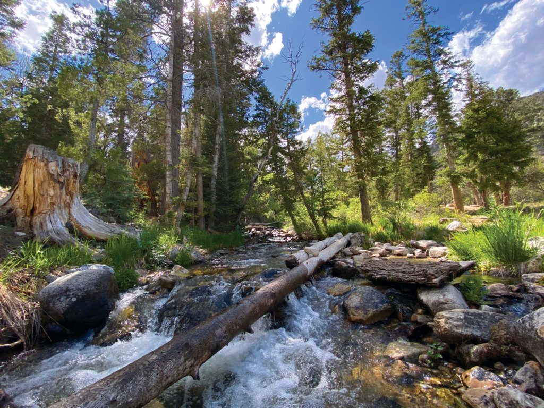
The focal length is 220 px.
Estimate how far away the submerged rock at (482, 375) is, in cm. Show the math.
Endpoints: (460, 378), (501, 379)
Real size ≈ 37.9 cm
Apparent size = √((501 − 460)² + (379 − 378)²) = 41 px
Distance = focal length × real size / apparent size = 220 × 37.9 / 41 = 203.4 cm
